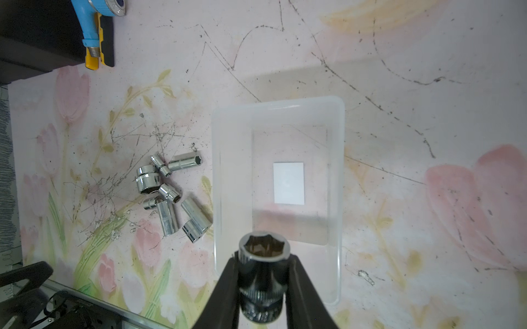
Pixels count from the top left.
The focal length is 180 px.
Q1. You're trying to reach the loose sockets at column 146, row 182. Move left or right?
a) right b) left
A1. b)

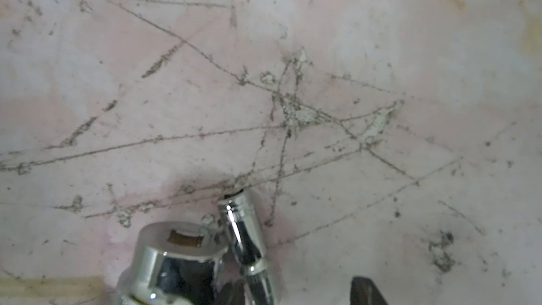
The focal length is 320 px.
Q2. You're trying to reach the small socket at column 250, row 257. Move left or right?
a) right b) left
A2. b)

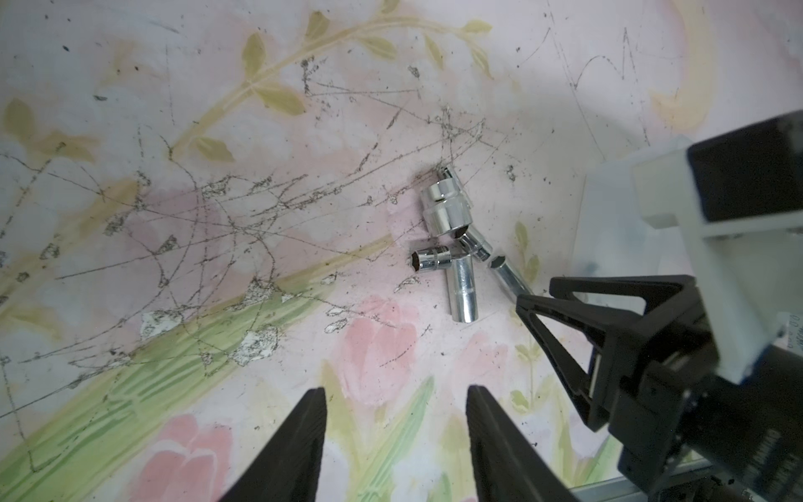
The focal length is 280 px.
Q3. You're trying to reach the frosted storage box at column 609, row 235. Move left or right?
a) left b) right
A3. b)

